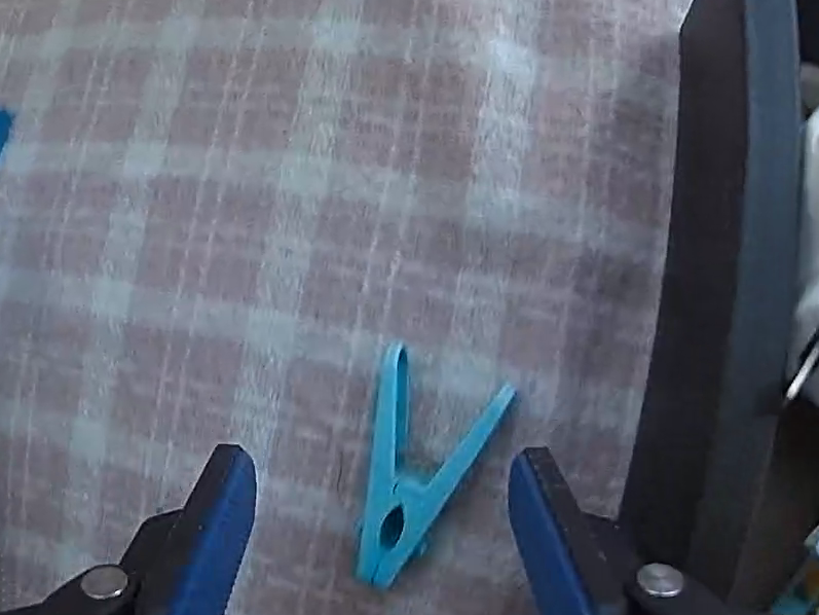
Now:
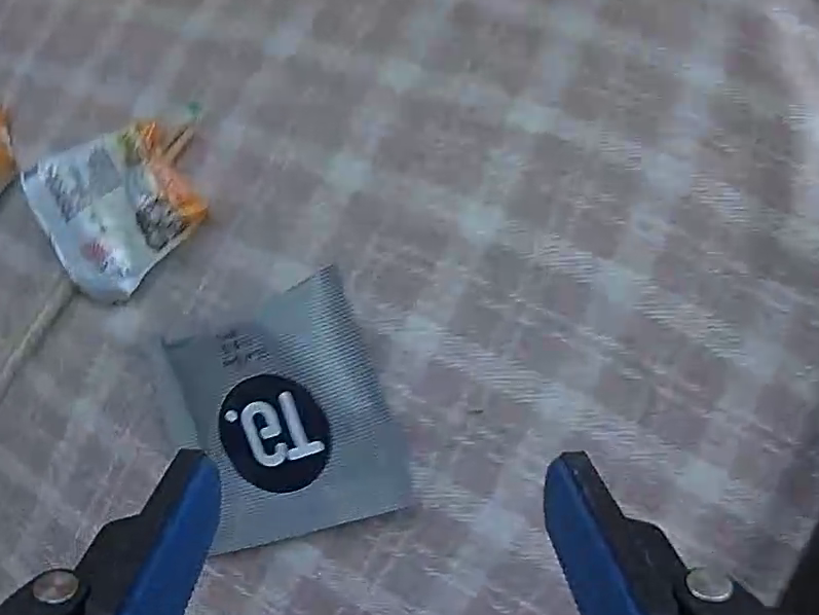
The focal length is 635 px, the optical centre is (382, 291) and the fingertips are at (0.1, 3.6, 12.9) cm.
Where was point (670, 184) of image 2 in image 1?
[308, 190]
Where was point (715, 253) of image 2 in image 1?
[380, 259]
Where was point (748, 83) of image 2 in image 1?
[394, 26]
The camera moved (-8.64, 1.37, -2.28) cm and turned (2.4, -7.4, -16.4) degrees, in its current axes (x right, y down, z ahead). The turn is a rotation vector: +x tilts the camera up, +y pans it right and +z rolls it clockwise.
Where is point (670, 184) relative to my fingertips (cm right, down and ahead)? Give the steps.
Match in image 1: (308, 190)
Lens distortion: too large to triangulate
Depth ~ 19.1 cm
Right of the camera ~ 9.5 cm
Down from the camera ~ -3.5 cm
From the fingertips = (right, down, depth) - fingertips = (9.5, -3.5, 19.1) - (0.1, 3.6, 12.9) = (9.4, -7.1, 6.2) cm
Between the fingers? no
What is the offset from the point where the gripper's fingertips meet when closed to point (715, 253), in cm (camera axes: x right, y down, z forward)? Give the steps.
Match in image 1: (380, 259)
Lens distortion: too large to triangulate
Depth ~ 18.2 cm
Right of the camera ~ 10.6 cm
Down from the camera ~ -1.2 cm
From the fingertips = (right, down, depth) - fingertips = (10.6, -1.2, 18.2) - (0.1, 3.6, 12.9) = (10.5, -4.8, 5.3) cm
Between the fingers? no
